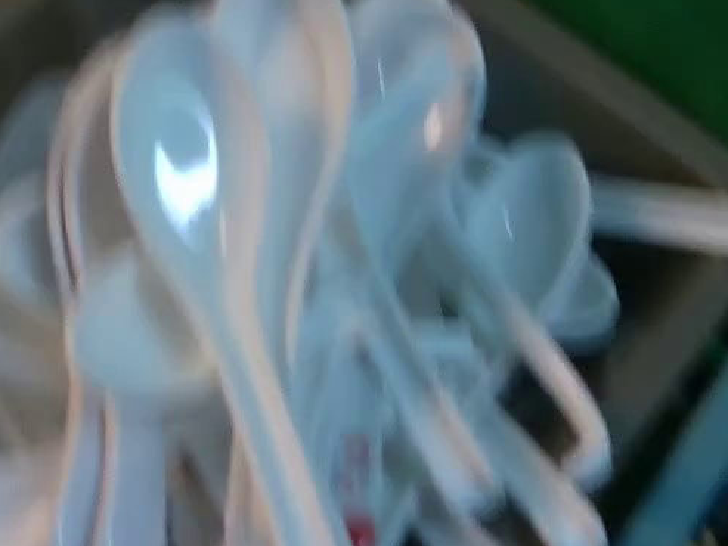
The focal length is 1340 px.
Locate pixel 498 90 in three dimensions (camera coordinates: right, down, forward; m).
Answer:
(0.041, -0.056, 0.429)

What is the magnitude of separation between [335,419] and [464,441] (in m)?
0.03

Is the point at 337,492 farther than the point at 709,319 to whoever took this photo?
No

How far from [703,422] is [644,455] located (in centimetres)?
1.9

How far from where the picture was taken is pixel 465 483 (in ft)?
1.06

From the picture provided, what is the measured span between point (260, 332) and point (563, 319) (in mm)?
99

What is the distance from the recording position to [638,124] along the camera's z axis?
1.368 ft

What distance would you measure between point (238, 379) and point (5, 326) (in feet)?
0.21

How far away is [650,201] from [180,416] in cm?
16.6

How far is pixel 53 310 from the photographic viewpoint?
32.3 centimetres

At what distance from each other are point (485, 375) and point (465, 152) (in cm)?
6.6

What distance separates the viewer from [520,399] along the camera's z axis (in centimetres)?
36.8

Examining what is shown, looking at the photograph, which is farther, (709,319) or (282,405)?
(709,319)

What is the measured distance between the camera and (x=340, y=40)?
1.101 feet

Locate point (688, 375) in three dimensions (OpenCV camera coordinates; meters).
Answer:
(0.091, 0.029, 0.392)

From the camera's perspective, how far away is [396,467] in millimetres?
327

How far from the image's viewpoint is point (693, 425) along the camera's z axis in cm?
38.9

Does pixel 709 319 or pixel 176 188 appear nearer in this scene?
pixel 176 188

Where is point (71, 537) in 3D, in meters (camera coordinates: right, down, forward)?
(-0.070, 0.064, 0.313)

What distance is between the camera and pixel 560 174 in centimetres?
39.9

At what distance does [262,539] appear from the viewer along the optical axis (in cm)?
31.6
